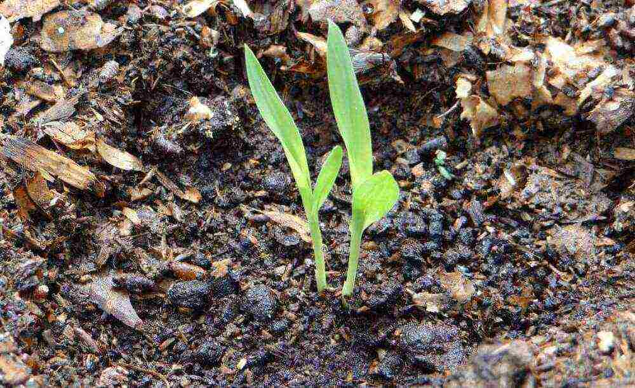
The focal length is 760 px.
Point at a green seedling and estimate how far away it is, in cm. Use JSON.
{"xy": [357, 150], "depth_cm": 19.2}
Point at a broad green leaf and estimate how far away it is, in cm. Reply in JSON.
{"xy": [349, 106], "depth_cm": 18.9}
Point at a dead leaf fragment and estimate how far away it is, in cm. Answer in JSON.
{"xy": [76, 32], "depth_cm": 24.0}
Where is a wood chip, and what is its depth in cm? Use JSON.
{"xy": [286, 221], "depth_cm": 23.0}
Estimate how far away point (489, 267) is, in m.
0.220
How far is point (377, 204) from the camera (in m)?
0.186
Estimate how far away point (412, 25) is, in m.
0.249
